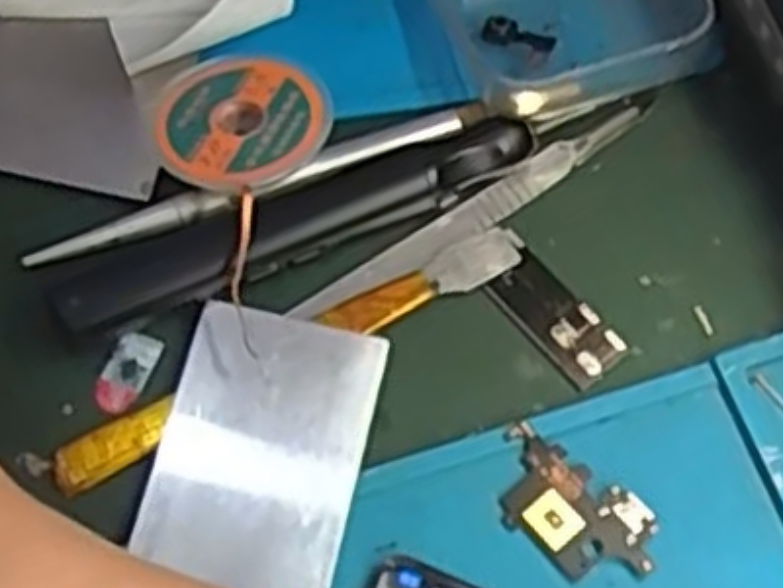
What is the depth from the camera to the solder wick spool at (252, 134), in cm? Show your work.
Opposite edges: (151, 125), (332, 125)
Real size across the line of sight ≈ 4.5 cm
Size in pixels = 332 - 151 = 181 px
Focal length ≈ 1240 px
Depth = focal length · real size / size in pixels = 1240 · 4.5 / 181 = 30.8 cm
